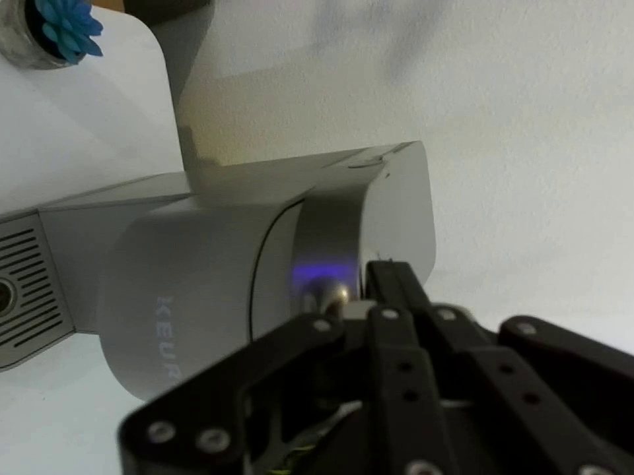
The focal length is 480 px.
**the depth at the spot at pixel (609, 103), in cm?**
61.0 centimetres

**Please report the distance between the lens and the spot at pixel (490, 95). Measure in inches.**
26.1 inches

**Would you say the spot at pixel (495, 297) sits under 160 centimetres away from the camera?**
Yep

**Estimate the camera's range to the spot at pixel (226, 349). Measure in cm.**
20.4 centimetres

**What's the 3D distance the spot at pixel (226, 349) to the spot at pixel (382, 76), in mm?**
603 millimetres

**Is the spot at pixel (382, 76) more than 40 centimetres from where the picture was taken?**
Yep

